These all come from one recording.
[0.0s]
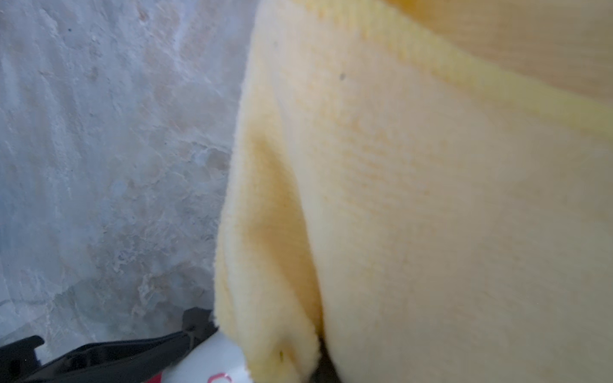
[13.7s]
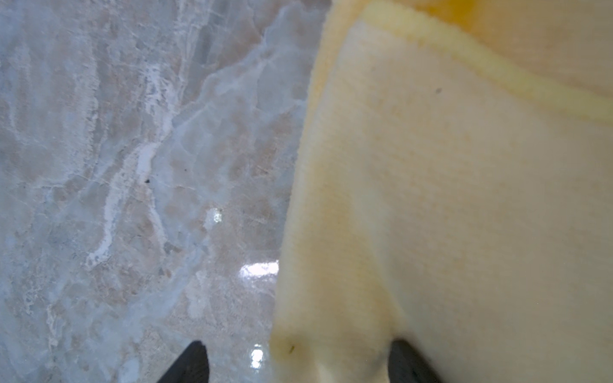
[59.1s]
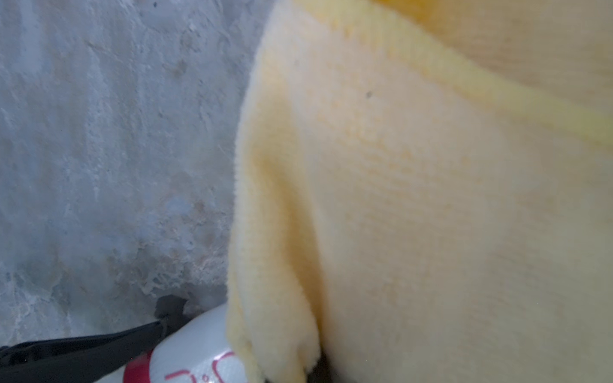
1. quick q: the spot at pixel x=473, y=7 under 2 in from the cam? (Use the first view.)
no
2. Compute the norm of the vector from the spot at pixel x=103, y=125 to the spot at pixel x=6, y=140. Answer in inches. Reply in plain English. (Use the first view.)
About 4.3 in.
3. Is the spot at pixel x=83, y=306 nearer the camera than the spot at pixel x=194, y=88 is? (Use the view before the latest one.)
no
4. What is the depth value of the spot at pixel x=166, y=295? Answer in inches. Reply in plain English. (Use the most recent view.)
That's 5.7 in.
